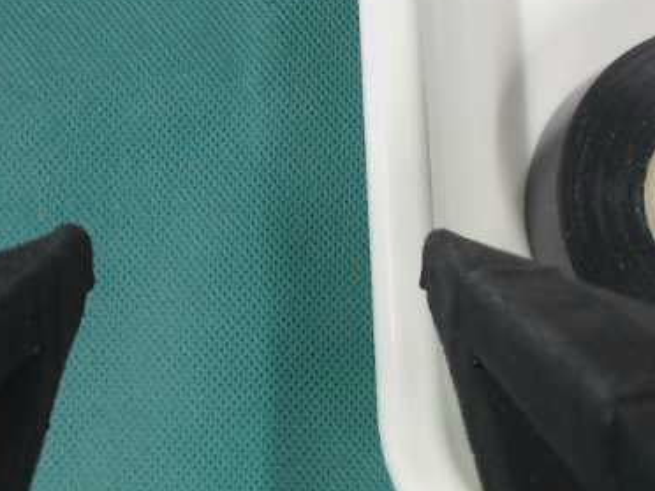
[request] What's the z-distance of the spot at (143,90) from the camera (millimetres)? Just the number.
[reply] 229
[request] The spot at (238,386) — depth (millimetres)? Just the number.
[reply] 222
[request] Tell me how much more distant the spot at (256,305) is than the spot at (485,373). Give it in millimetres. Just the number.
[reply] 90
